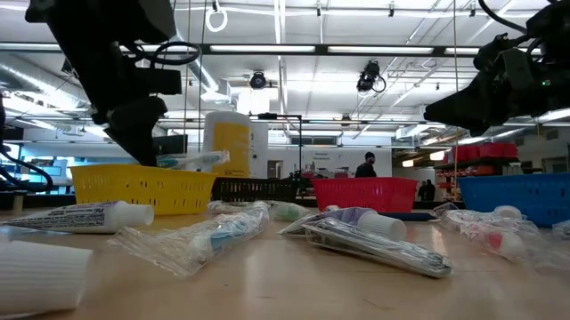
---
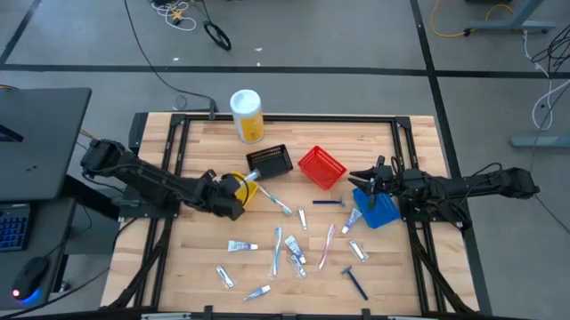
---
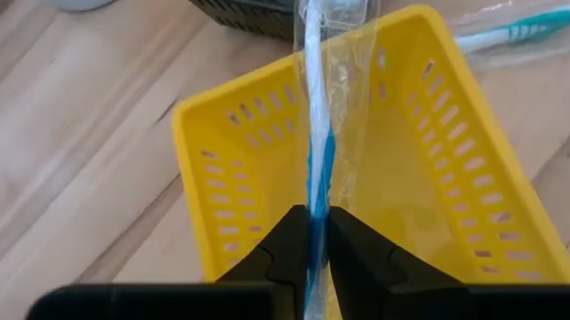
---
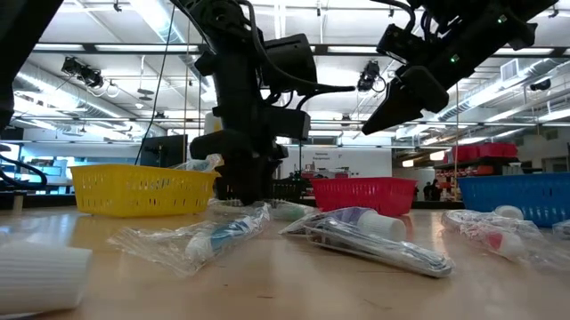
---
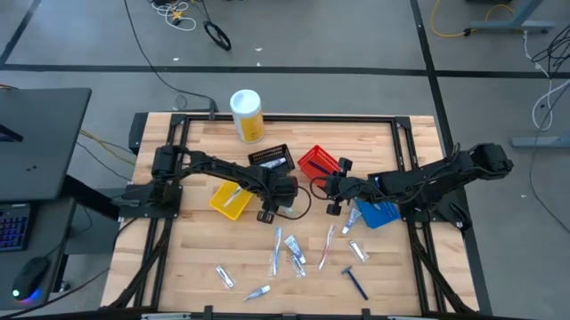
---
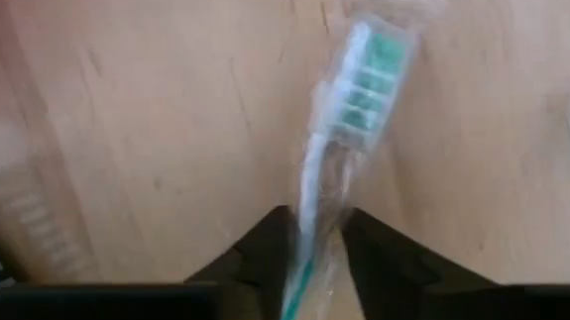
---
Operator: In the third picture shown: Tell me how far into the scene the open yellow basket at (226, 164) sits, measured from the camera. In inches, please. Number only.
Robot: 6.2
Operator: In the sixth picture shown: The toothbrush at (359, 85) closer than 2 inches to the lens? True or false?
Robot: False
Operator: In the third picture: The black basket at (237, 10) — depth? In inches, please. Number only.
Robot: 7.0
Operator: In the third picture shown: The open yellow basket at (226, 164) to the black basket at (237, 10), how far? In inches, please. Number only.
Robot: 3.4
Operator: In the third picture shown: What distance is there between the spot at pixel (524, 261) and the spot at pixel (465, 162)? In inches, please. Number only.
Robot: 1.6
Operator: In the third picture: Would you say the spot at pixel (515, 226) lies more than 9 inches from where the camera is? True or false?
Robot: False
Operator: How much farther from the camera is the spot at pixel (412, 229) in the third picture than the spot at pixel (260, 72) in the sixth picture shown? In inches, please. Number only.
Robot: 2.0
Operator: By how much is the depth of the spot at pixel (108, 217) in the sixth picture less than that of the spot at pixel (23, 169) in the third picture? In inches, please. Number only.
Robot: 4.4
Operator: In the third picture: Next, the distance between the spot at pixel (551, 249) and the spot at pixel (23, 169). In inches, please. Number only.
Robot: 11.8
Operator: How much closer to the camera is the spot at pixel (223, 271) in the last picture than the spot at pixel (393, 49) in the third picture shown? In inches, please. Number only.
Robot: 2.7
